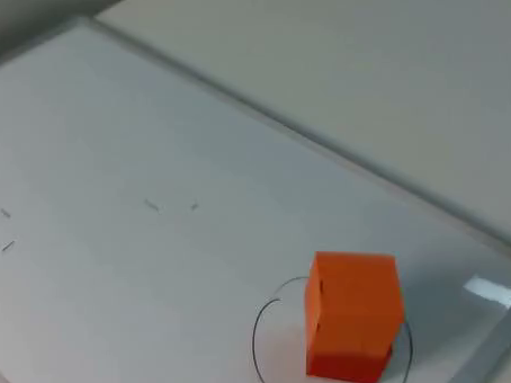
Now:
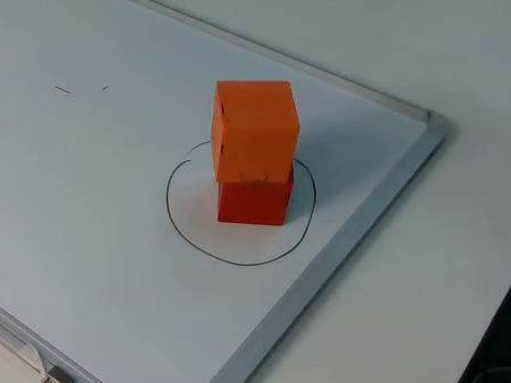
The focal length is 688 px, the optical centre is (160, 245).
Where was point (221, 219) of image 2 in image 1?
[309, 373]
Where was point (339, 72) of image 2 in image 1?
[440, 200]
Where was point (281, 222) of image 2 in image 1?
[374, 382]
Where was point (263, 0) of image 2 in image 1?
[362, 106]
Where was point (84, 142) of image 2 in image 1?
[172, 268]
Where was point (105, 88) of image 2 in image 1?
[194, 204]
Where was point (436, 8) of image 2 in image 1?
out of view
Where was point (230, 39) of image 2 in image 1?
[325, 153]
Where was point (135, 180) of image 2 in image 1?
[221, 318]
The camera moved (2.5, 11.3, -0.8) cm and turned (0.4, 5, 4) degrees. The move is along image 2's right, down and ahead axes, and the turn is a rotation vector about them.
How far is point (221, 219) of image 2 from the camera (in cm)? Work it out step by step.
In image 1: (309, 373)
Lens distortion: small
Without the rotation = (309, 373) rotated by (-0.4, -5, -4) degrees = (256, 367)
Parallax in y = 367 − 219 = 148 px
Pixels from centre = 367 − 245 = 122 px
Depth = (focal length × move down − pixels from centre × move ahead) ÷ parallax = (688 × 11.3 − 122 × (-0.8)) ÷ 148 = (7774.4 − (-97.6)) ÷ 148 = 7872 ÷ 148 = 53.2 cm
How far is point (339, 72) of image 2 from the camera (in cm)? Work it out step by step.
In image 1: (440, 200)
Lens distortion: small
Without the rotation = (440, 200) rotated by (-0.4, -5, -4) degrees = (369, 189)
Parallax in y = 189 − 72 = 117 px
Pixels from centre = 189 − 245 = -56 px
Depth = (focal length × move down − pixels from centre × move ahead) ÷ parallax = (688 × 11.3 − (-56) × (-0.8)) ÷ 117 = (7774.4 − 44.8) ÷ 117 = 7729.6 ÷ 117 = 66.1 cm
